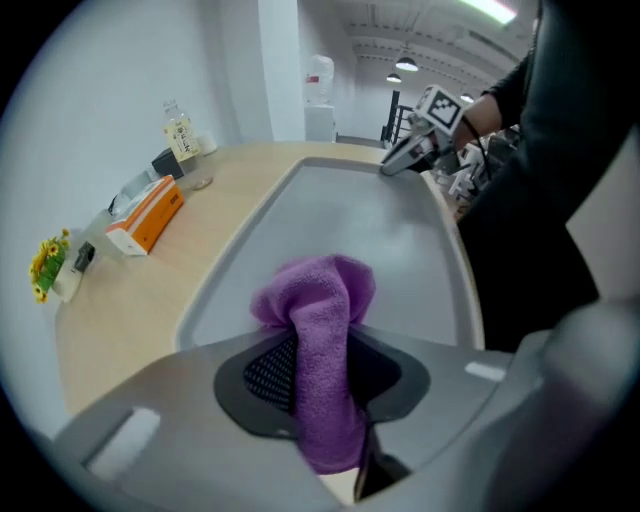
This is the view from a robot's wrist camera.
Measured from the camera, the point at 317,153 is 39.5 centimeters away.
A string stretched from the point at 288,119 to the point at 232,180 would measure 100.3 centimeters.
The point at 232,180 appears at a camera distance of 31.2 centimeters.
